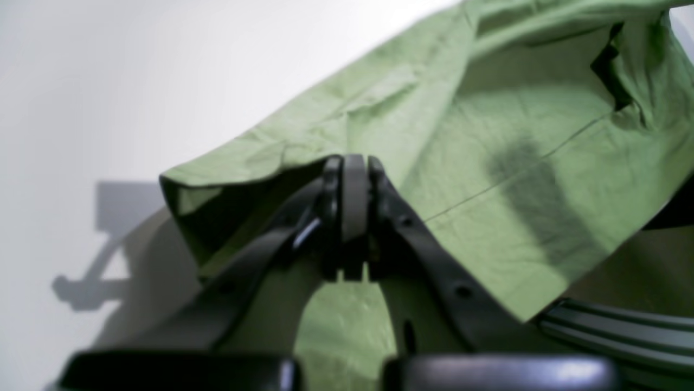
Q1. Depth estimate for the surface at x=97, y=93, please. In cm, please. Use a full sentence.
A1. Looking through the camera, the surface at x=97, y=93 is about 20.5 centimeters away.

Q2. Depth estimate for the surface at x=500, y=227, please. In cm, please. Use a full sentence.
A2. Looking through the camera, the surface at x=500, y=227 is about 26.2 centimeters away.

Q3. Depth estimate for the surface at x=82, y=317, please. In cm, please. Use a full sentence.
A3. Looking through the camera, the surface at x=82, y=317 is about 18.8 centimeters away.

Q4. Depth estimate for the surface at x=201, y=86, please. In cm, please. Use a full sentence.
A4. Looking through the camera, the surface at x=201, y=86 is about 22.2 centimeters away.

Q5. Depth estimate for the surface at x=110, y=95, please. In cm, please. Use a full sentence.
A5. Looking through the camera, the surface at x=110, y=95 is about 20.7 centimeters away.

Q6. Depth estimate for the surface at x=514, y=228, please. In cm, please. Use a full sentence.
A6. Looking through the camera, the surface at x=514, y=228 is about 26.6 centimeters away.

